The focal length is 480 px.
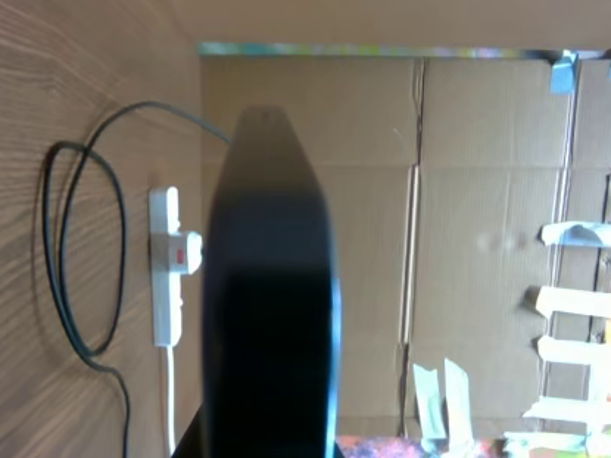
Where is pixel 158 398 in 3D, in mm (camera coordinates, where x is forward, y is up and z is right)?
(614, -224, -195)

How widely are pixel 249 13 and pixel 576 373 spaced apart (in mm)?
1004

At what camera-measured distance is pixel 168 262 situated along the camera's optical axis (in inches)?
22.74

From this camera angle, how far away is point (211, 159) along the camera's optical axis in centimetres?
96.9

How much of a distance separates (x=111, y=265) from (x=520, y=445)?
1.05m

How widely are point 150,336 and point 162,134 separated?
27.0 cm

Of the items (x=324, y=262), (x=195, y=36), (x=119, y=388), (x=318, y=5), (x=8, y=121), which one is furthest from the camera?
(x=195, y=36)

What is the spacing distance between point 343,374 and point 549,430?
19.09 inches

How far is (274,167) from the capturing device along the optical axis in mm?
75

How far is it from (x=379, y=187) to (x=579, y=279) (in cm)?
47.3

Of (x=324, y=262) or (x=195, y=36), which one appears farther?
(x=195, y=36)

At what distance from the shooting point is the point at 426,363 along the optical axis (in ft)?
3.50

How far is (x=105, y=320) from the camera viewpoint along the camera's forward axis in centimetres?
42.6

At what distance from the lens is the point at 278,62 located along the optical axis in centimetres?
96.5

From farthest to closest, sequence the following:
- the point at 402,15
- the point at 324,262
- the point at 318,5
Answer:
the point at 402,15 → the point at 318,5 → the point at 324,262

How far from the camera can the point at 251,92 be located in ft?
3.17

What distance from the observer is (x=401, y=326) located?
1.05m

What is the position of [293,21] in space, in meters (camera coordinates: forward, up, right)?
(0.778, 0.335, -0.021)

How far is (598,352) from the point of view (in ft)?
3.56

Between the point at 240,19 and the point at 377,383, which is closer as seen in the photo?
the point at 240,19

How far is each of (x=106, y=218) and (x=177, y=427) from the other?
0.40m

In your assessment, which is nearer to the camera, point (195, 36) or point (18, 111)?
point (18, 111)

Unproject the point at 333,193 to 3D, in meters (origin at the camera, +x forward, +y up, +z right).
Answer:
(1.003, 0.073, 0.055)
